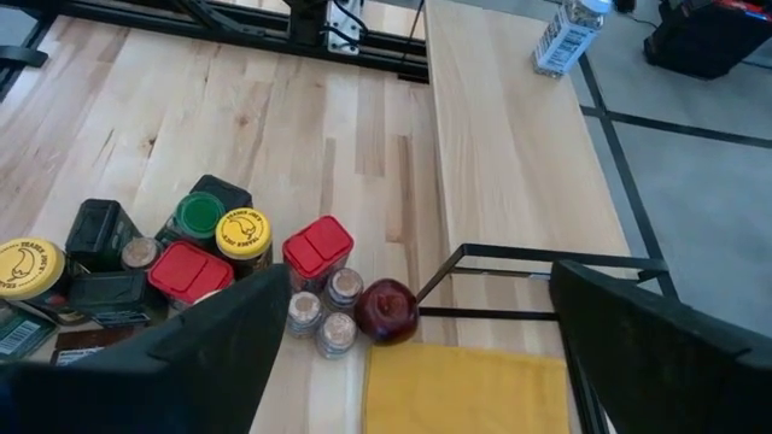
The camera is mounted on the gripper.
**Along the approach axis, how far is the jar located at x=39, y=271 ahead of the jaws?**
Something like 18.5 centimeters.

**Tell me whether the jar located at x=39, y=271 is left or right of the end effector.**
Easy: left.

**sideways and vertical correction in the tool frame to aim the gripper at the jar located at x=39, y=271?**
You'd move 29.4 centimeters left and 9.9 centimeters down.

